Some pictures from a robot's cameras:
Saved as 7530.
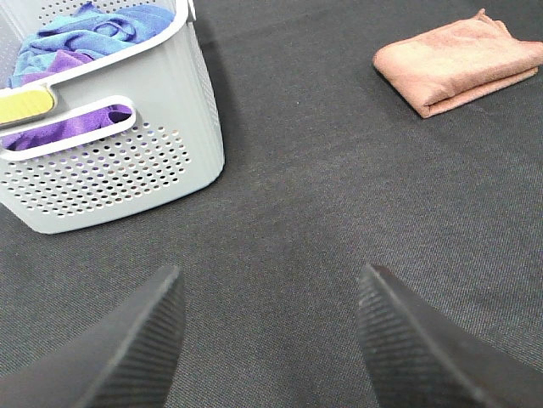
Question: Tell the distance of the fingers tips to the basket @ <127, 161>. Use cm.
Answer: 31.6

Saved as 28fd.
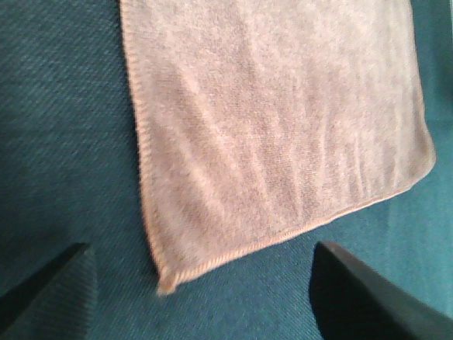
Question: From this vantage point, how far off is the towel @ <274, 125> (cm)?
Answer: 22.7

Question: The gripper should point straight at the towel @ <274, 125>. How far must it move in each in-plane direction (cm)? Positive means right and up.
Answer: [4.4, 1.6]

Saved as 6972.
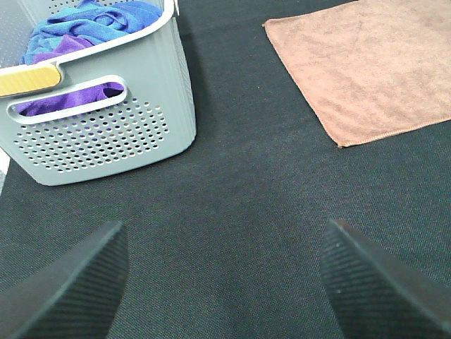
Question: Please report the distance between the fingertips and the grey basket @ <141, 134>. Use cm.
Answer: 32.2

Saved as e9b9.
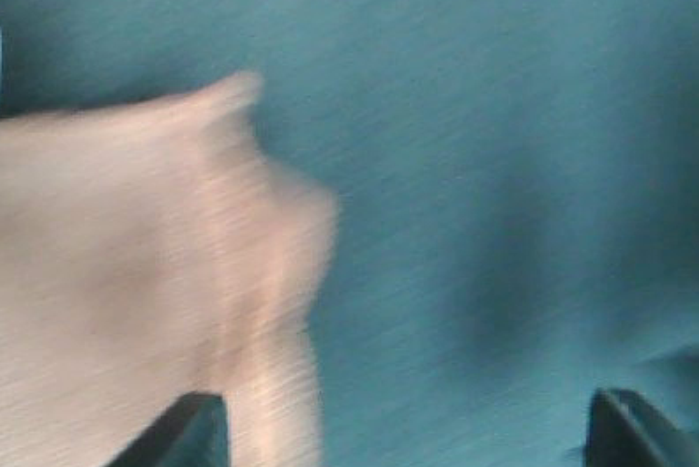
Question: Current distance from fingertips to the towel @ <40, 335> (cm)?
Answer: 9.9

